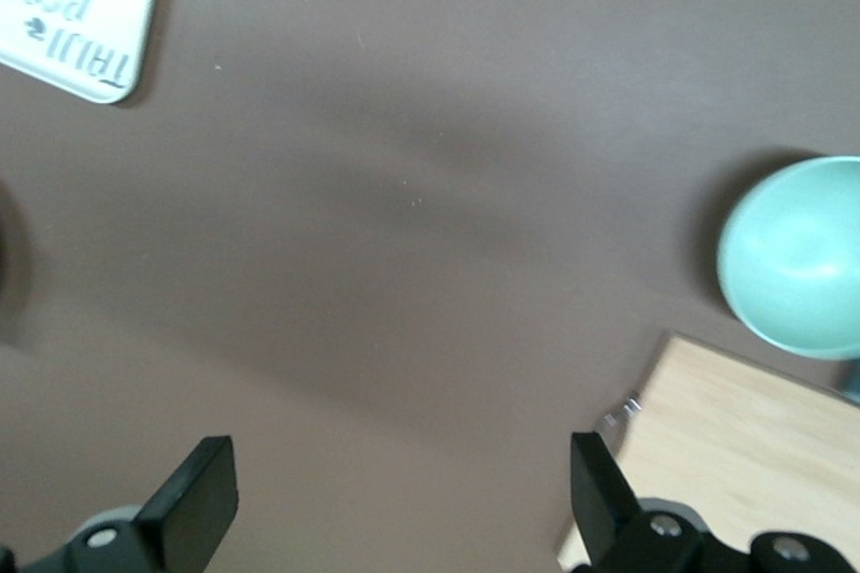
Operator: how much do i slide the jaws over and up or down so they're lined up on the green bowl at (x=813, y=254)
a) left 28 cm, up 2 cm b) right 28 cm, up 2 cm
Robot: b
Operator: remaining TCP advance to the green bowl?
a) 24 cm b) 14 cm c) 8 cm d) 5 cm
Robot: a
